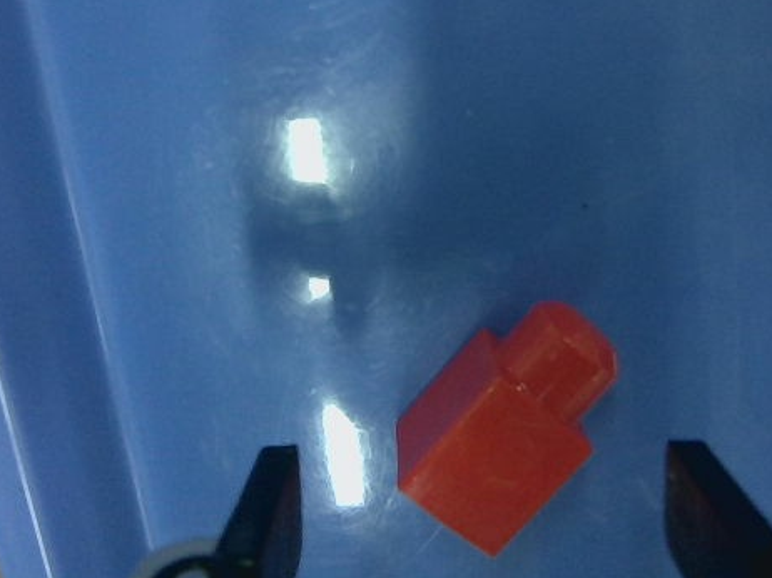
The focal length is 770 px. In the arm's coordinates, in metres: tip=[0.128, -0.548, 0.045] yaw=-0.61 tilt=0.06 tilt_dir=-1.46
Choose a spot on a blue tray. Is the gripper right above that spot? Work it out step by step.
Blue tray: at (132, 127)
Where the gripper would land: (469, 422)
Error right in the picture ≈ -0.082 m
Error up in the picture ≈ 0.070 m
Picture right, in the arm's axes = (cos(yaw), sin(yaw)) = (cos(-0.61), sin(-0.61)) = (0.820, -0.573)
Picture up, in the arm's axes = (-sin(yaw), cos(yaw)) = (0.573, 0.820)
Move = error right * picture right + error up * picture up = -0.082 * (0.820, -0.573) + 0.070 * (0.573, 0.820) = (-0.027, 0.104) m
Target = tip + move = (0.128, -0.548) + (-0.027, 0.104) = (0.101, -0.444) m
Distance to move = sqrt((-0.027)^2 + 0.104^2) = 0.107 m
Lined up (within 0.02 m)? 0.107 >= 0.02, so no
